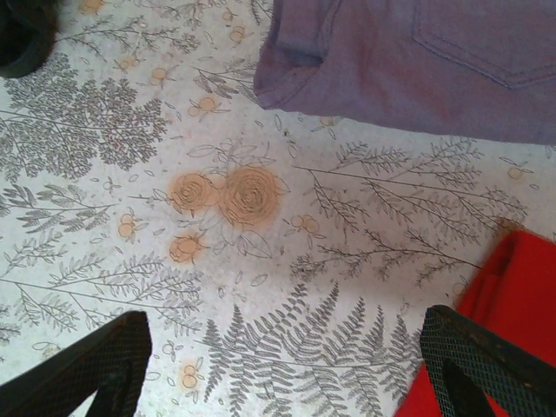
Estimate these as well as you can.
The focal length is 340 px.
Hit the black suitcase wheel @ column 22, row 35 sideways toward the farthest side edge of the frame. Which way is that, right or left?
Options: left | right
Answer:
right
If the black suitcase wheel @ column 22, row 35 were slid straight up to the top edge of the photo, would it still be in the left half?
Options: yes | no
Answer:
yes
